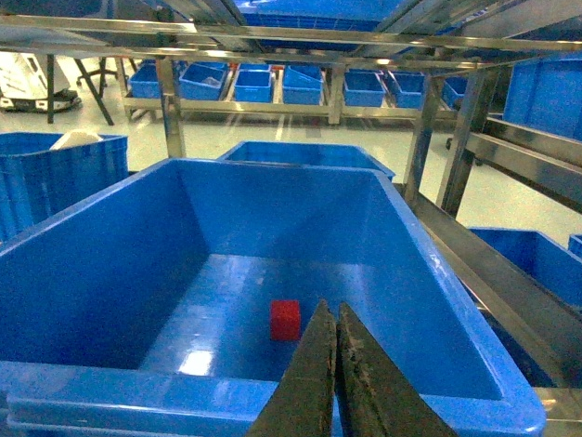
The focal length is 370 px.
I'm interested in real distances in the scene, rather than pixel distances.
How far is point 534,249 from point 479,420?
137.3 cm

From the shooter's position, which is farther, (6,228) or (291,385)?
(6,228)

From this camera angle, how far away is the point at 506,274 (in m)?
0.601

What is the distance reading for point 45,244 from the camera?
324 mm

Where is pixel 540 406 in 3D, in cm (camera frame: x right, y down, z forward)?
(11.4, 8.6, 16.4)

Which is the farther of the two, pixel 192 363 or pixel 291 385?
pixel 192 363

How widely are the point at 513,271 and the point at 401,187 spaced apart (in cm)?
50.4

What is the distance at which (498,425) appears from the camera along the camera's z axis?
154mm

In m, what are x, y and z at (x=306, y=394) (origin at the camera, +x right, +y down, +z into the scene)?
(0.003, 0.032, 0.066)

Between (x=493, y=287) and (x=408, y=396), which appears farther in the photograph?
(x=493, y=287)

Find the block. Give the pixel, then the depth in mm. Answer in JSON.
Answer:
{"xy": [286, 319], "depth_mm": 445}

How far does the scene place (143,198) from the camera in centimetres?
50.8

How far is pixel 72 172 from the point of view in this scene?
0.791 meters

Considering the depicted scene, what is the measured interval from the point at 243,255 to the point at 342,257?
177 mm

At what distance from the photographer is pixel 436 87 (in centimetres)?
93.2

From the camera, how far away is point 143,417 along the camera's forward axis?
155mm

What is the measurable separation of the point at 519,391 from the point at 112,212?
416 millimetres

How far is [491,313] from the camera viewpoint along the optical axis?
58.1 centimetres
